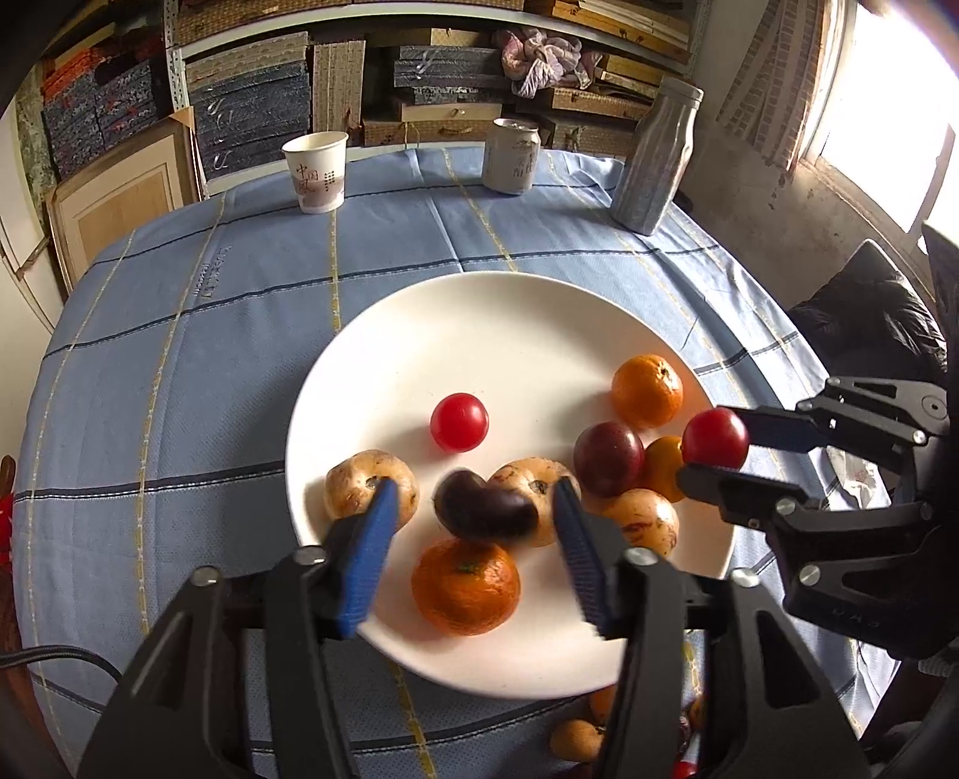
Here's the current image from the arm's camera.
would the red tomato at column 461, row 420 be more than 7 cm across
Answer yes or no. no
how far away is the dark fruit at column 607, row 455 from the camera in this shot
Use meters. It's 0.174 m away.
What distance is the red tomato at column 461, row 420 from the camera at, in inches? 7.3 in.
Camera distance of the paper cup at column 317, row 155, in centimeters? That's 28.9 cm.
